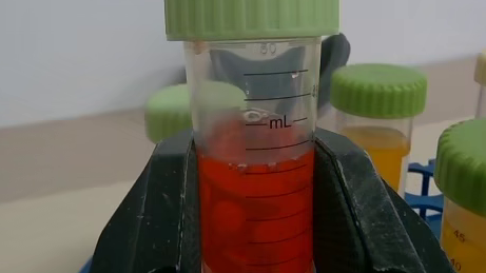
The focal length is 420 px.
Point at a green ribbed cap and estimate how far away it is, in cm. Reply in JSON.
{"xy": [271, 0], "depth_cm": 6.7}
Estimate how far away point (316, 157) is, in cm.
8.1
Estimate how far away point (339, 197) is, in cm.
6.7
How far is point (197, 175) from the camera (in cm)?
8.5
